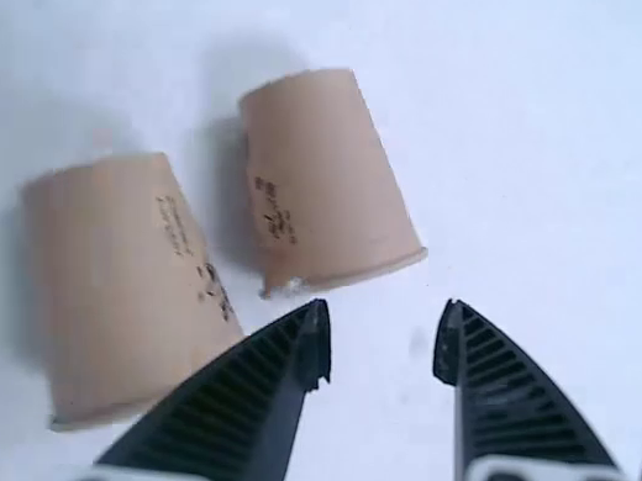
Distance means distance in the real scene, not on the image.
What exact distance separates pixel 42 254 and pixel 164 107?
0.082 metres

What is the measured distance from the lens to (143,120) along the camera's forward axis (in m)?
0.240

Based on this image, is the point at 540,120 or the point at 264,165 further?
the point at 540,120

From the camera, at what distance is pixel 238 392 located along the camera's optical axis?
0.336 ft

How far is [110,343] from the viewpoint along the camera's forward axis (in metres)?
0.183

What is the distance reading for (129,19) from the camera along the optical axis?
0.237 m

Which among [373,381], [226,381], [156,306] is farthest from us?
[373,381]

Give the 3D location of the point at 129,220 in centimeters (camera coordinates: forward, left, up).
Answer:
(19.3, 6.4, 0.7)

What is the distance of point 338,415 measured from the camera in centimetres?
27.7

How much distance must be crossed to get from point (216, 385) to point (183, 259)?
0.104 m

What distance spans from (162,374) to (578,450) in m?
0.135

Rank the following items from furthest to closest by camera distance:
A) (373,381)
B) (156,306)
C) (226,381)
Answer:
(373,381), (156,306), (226,381)

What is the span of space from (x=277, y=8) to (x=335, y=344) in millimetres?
161

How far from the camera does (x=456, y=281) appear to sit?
29.6 cm

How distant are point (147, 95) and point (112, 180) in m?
0.061

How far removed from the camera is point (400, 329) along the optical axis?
0.937 feet

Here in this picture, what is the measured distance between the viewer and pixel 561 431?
0.088 meters

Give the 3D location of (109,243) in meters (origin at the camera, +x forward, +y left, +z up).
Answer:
(0.189, 0.069, -0.001)

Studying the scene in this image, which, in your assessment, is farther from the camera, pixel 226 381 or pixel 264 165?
pixel 264 165

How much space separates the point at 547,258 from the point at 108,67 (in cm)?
24.7

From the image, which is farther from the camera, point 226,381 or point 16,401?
point 16,401

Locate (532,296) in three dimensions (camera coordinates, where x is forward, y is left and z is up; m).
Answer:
(0.314, -0.122, -0.032)

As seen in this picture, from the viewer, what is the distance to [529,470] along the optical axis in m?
0.076
